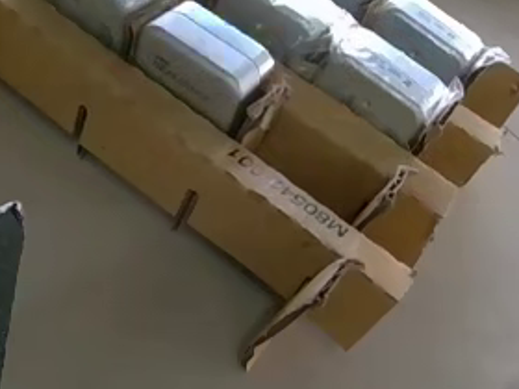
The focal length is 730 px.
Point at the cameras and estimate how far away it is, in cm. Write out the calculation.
Pixel: (208, 62)
Endpoints: (145, 16), (255, 98)
Size in the image = sqrt((255 - 145)**2 + (98 - 16)**2) = 137 px
Real size ~ 4.6 cm
Depth = focal length * real size / size in the image = 730 * 4.6 / 137 = 24.5 cm
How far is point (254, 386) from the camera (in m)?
0.226
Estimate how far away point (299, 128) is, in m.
0.257
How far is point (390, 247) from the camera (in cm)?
25.3
